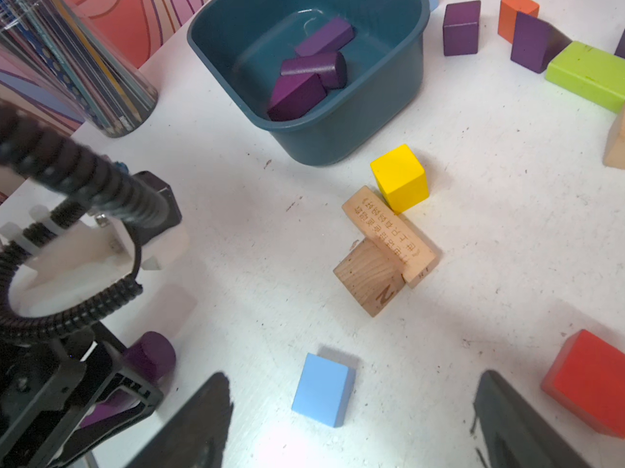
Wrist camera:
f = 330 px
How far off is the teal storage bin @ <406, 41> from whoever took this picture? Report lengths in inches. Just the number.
9.2
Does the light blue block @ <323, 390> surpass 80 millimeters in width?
No.
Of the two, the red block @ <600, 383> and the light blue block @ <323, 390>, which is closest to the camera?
red block
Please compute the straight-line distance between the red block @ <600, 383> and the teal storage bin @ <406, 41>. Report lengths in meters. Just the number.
0.215
